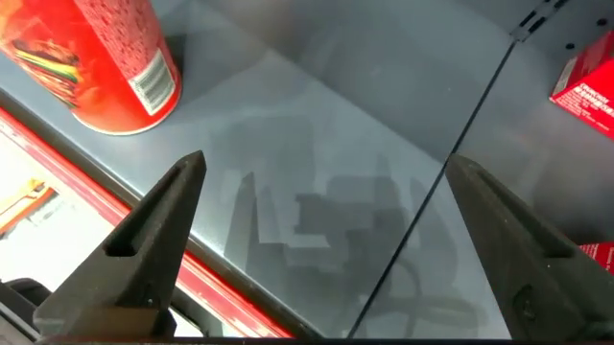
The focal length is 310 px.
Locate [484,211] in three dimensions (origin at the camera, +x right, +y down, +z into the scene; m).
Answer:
(0.055, 0.011, 0.095)

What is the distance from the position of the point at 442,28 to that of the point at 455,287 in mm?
217

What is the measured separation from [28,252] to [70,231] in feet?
0.47

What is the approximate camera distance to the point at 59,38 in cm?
12.1

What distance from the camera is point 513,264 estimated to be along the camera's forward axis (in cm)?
8.2

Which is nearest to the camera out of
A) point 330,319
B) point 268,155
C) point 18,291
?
point 330,319

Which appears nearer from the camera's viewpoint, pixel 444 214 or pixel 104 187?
pixel 104 187

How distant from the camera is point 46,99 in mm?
201

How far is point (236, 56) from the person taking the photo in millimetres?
229

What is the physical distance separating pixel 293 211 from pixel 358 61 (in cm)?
13.1

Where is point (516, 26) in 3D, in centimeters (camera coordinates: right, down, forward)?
(18.2, -12.9, 26.5)

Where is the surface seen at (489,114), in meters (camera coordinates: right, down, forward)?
(0.146, -0.048, 0.246)

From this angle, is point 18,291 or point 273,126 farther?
point 18,291

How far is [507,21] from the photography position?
26.7 cm

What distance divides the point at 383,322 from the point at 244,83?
18.1 cm

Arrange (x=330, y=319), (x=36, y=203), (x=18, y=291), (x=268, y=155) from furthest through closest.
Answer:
(x=36, y=203)
(x=18, y=291)
(x=268, y=155)
(x=330, y=319)

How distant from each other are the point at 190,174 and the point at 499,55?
28.5 centimetres

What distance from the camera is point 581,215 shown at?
0.23 meters

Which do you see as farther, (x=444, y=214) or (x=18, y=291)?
(x=18, y=291)

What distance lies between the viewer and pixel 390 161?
0.716ft

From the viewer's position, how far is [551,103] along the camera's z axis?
0.26m

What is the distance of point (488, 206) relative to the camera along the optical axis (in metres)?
0.09

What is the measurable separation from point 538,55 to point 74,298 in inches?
13.76
